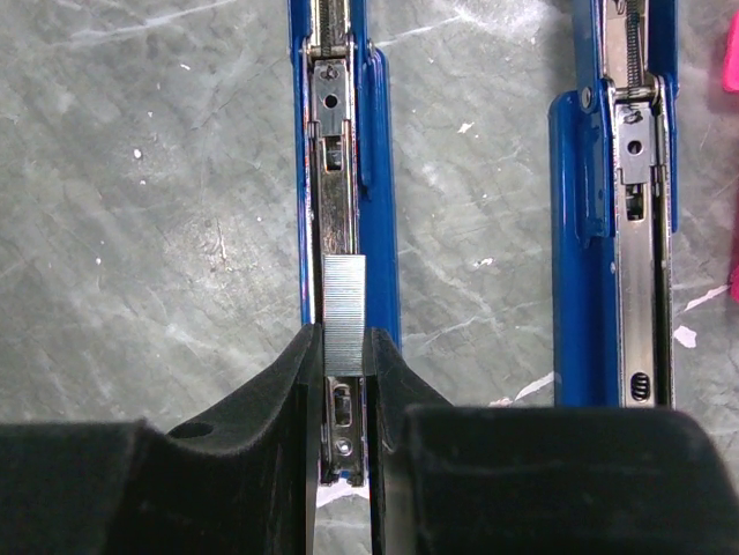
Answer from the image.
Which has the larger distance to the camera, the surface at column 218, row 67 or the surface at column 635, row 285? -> The surface at column 218, row 67
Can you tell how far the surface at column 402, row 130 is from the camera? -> 17.5 centimetres
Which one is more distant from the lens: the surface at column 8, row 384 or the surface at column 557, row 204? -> The surface at column 8, row 384
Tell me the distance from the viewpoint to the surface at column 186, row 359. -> 19.4 centimetres
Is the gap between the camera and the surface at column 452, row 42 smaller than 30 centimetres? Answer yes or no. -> Yes
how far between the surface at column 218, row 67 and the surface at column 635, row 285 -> 15.7 centimetres
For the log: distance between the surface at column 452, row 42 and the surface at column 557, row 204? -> 6.5 centimetres
